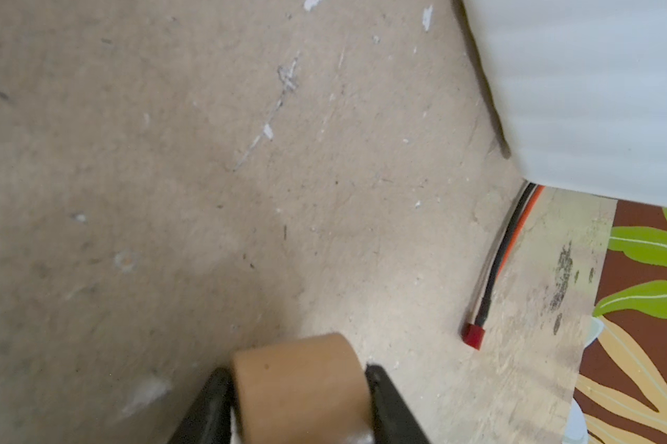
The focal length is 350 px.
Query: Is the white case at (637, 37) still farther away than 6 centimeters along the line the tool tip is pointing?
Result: No.
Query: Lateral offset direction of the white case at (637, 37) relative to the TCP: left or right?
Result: Right.
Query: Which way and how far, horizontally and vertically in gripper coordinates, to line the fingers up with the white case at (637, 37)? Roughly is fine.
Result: Right: 10 centimeters / up: 8 centimeters.
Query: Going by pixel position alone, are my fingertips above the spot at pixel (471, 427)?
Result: Yes.
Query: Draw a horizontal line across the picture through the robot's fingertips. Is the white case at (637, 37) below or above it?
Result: Above.
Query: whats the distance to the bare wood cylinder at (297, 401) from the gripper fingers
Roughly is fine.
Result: 2 centimeters.
